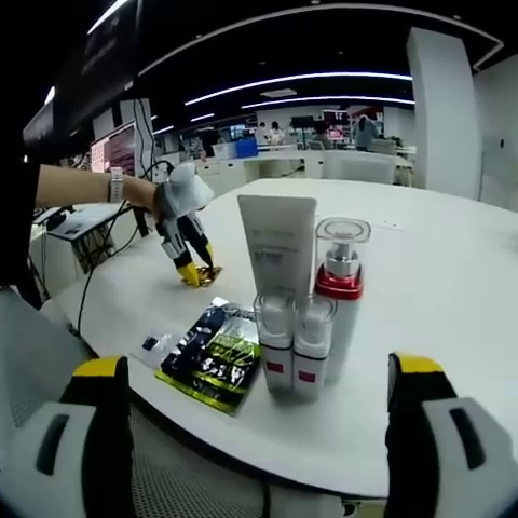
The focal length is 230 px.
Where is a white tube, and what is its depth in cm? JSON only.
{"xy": [276, 249], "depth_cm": 16.6}
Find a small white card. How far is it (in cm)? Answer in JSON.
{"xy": [148, 342], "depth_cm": 28.3}
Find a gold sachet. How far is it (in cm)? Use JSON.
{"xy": [207, 277], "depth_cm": 41.2}
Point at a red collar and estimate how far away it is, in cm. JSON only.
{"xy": [340, 289], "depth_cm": 15.1}
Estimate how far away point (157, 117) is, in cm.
442.6
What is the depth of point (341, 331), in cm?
16.6
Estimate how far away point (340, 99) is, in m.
4.087
